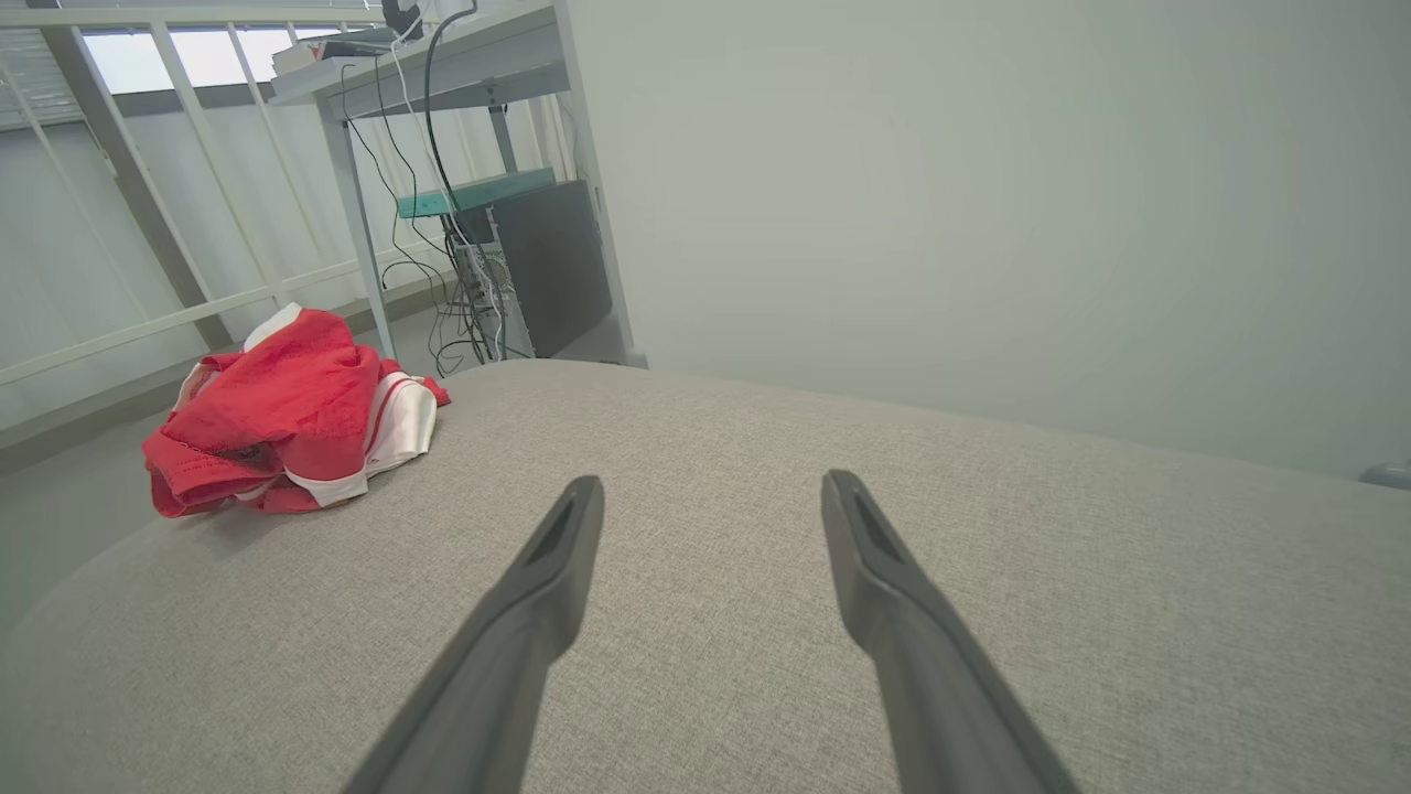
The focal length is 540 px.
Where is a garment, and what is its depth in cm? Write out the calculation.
Position in the image: (287, 415)
Opposite edges: (239, 352), (336, 506)
Apparent size = sqrt((336 - 239)**2 + (506 - 352)**2) = 182 px
Real size ~ 12.5 cm
Depth = focal length * real size / apparent size = 540 * 12.5 / 182 = 37.1 cm
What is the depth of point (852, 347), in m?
0.742
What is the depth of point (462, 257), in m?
1.536
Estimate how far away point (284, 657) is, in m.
0.268
